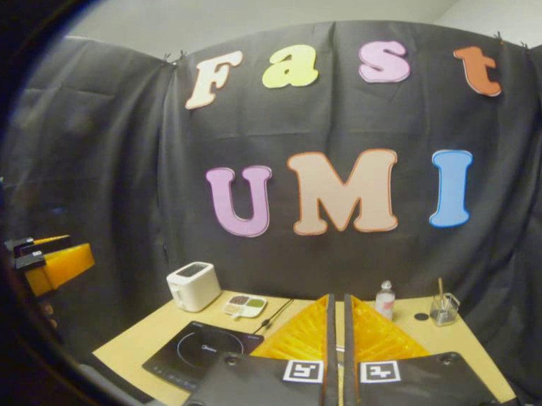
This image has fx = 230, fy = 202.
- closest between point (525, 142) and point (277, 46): Point (525, 142).
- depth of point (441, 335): 440 mm.
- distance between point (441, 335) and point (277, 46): 1384 mm.
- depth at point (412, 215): 667 mm.
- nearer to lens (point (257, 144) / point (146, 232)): Point (257, 144).
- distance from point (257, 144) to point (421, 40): 883 mm.
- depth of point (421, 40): 583 mm.
